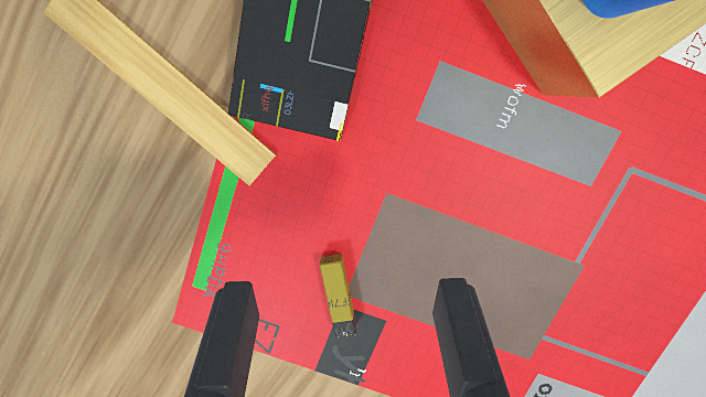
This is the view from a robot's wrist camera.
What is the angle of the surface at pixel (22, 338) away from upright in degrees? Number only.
90

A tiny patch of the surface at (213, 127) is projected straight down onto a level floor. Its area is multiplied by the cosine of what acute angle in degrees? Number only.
0

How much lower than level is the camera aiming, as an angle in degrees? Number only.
74

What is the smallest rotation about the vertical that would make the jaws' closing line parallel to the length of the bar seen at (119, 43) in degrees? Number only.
42

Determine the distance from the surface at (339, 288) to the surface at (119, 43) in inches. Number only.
8.1

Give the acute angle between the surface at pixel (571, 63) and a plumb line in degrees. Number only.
1

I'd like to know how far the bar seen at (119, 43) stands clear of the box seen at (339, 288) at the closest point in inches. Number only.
2.7

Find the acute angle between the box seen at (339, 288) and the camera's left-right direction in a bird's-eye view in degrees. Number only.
80

